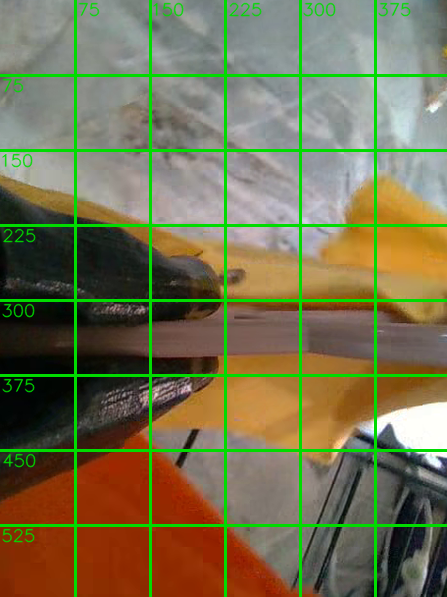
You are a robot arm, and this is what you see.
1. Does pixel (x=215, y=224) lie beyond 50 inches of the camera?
No.
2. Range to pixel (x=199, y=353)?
2.8 inches.
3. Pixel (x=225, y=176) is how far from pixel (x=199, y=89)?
7.8 inches.
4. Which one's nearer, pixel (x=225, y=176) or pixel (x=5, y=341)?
Pixel (x=5, y=341).
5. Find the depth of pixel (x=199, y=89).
35.6 inches.
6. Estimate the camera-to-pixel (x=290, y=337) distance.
3.1 inches.
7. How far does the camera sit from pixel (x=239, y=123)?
38.7 inches.
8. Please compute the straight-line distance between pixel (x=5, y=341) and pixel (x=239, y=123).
40.3 inches.
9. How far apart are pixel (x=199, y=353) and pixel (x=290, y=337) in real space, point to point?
0.7 inches.
